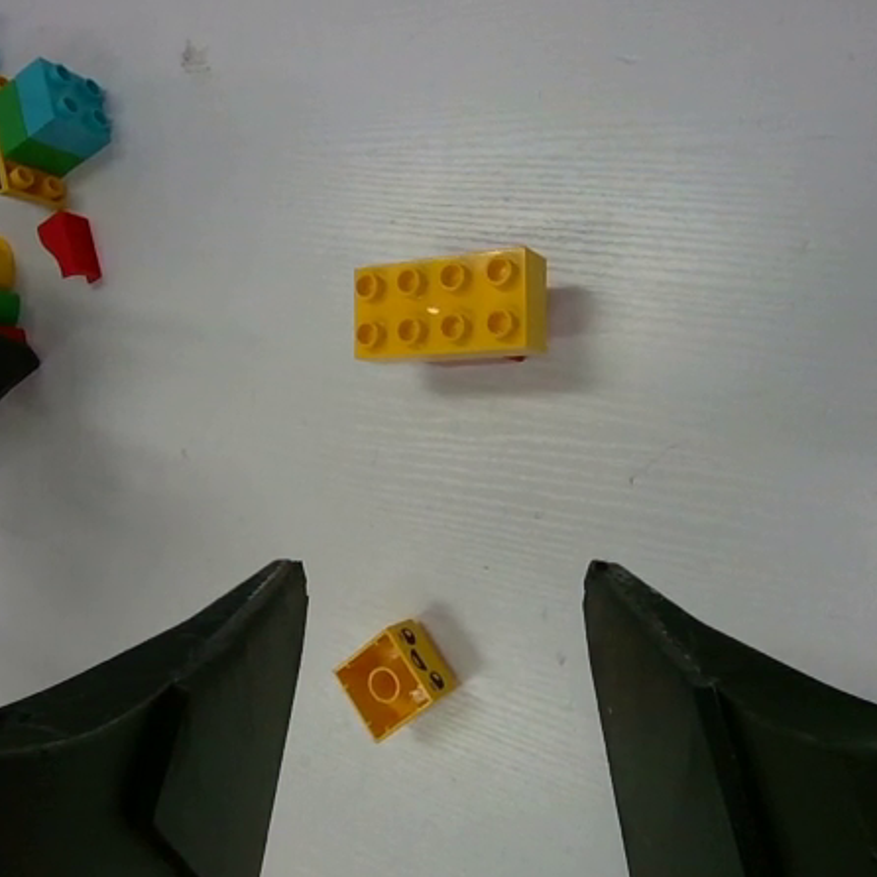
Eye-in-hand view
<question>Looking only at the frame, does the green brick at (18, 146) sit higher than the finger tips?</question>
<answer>Yes.</answer>
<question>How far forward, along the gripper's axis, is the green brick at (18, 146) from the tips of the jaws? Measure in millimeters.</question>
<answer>The green brick at (18, 146): 264 mm.</answer>
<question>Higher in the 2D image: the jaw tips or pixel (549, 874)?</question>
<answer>In the 2D image, the jaw tips appear higher than pixel (549, 874).</answer>
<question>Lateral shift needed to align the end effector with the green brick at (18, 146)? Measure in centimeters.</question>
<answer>19.9 cm to the left, approximately.</answer>
